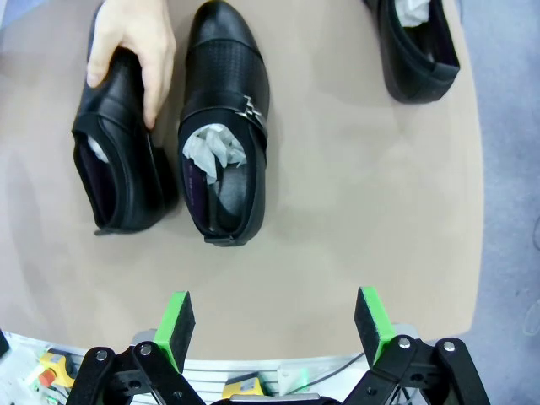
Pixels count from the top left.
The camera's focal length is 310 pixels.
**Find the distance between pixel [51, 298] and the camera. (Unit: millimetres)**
Roughly 399 millimetres

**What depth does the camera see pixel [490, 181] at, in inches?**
Roughly 45.8 inches

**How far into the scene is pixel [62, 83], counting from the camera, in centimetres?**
Roughly 34.2 centimetres

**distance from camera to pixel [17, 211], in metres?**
Roughly 0.380 metres

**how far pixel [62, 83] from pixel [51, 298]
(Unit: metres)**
Roughly 0.339 metres

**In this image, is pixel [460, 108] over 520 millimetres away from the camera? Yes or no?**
No

